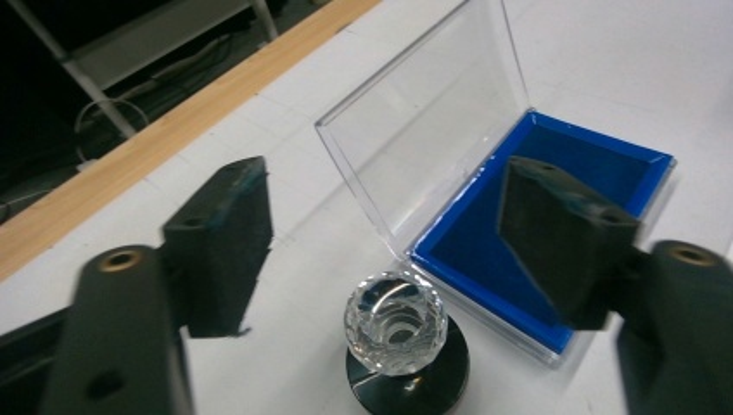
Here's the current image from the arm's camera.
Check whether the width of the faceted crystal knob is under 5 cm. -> yep
